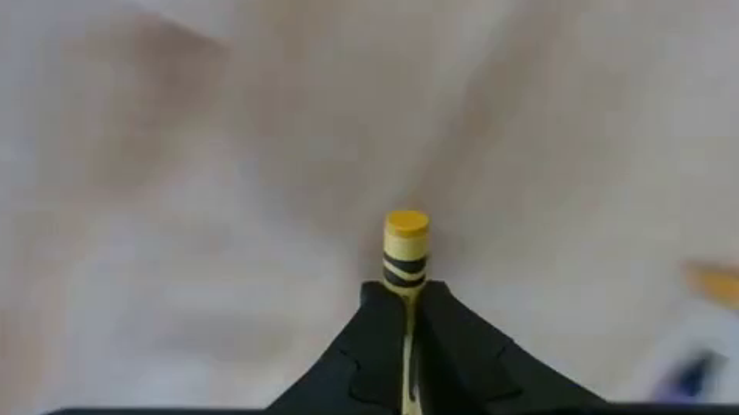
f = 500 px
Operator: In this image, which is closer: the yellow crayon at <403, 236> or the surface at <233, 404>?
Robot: yellow crayon at <403, 236>
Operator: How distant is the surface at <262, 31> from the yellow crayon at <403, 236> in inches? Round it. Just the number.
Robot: 2
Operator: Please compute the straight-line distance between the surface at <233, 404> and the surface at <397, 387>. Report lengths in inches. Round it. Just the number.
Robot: 3
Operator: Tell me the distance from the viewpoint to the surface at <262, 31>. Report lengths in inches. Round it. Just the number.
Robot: 4
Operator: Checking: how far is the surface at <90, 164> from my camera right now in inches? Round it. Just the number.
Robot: 4
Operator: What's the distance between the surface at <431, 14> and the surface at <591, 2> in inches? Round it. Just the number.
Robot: 1
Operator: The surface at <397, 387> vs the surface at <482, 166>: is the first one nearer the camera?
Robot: yes
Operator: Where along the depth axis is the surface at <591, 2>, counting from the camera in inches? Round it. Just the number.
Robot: 4
